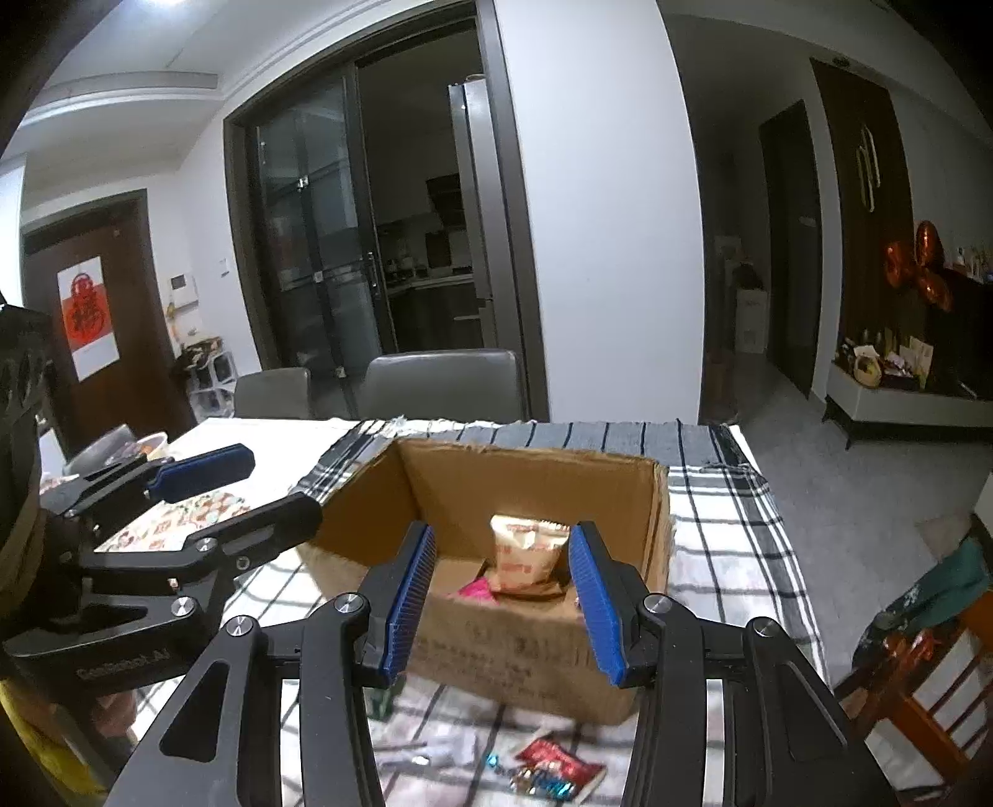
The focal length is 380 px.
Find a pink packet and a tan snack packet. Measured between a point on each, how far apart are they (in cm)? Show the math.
Pink packet: at (475, 587), depth: about 33.4 cm
Tan snack packet: at (528, 556), depth: about 31.1 cm
Difference in the image plane: about 6.1 cm
Depth difference = 33.4 - 31.1 = 2.3 cm
Straight-line distance = sqrt(difference in the image plane^2 + depth difference^2) = sqrt(6.1^2 + 2.3^2) = 6.5 cm
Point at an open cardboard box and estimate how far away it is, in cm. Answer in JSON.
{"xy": [534, 658], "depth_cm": 17.8}
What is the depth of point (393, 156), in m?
3.006
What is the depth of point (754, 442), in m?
1.718
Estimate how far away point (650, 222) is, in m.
1.070
